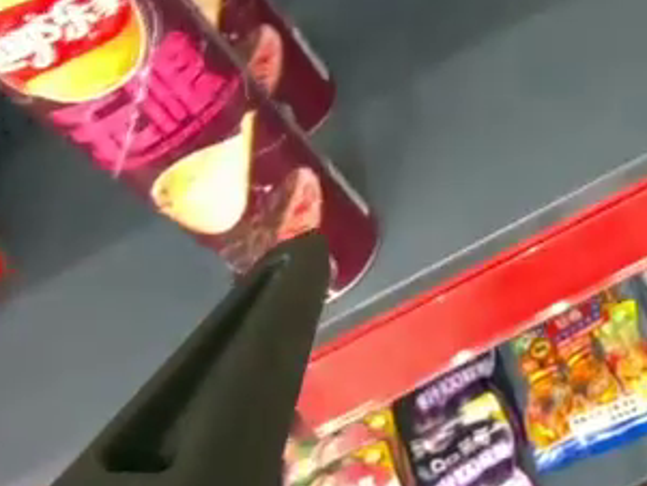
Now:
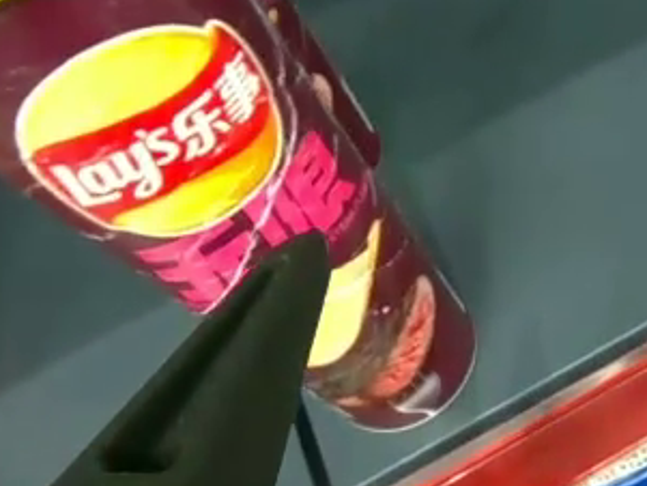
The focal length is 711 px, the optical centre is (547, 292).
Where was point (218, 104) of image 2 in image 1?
[85, 0]
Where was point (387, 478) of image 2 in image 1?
hidden
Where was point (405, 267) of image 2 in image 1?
[284, 156]
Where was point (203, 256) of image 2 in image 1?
[98, 120]
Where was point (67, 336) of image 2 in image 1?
[89, 244]
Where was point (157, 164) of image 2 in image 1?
[47, 42]
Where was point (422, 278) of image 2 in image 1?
[305, 169]
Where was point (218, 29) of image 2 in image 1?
out of view
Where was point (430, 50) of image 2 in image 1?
[390, 15]
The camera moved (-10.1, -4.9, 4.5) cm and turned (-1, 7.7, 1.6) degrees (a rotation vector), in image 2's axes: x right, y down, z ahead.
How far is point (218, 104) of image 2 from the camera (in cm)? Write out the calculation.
Same point in image 1: (85, 0)
Lens distortion: small
Without the rotation = (85, 0) rotated by (1, -7.7, -1.6) degrees = (-79, -31)
Disparity in x = -79 - 218 = -297 px
Pixels from centre = -79 - 547 = -626 px
Depth = (focal length × move right - pixels from centre × move ahead) / disparity = (711 × (-10.1) - (-626) × 4.5) / (-297) = (-7181.1 - (-2817)) / (-297) = -4364.1 / (-297) = 14.7 cm
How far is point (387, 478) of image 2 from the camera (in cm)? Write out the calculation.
Same point in image 1: hidden, so can't triangulate
Estimated depth ≈ 27.6 cm
